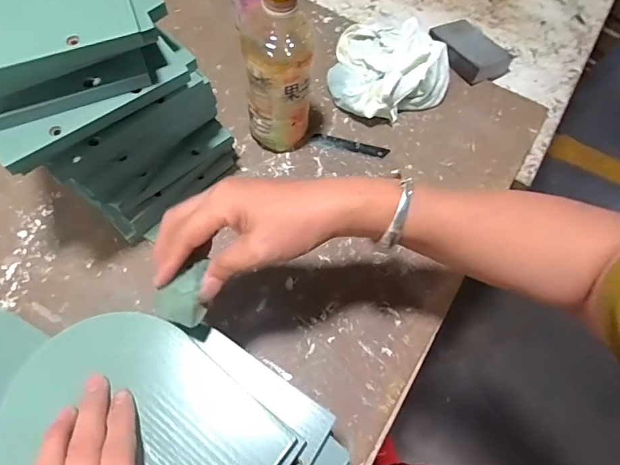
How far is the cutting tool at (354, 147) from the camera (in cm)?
54.1
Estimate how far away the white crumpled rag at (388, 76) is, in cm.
56.3
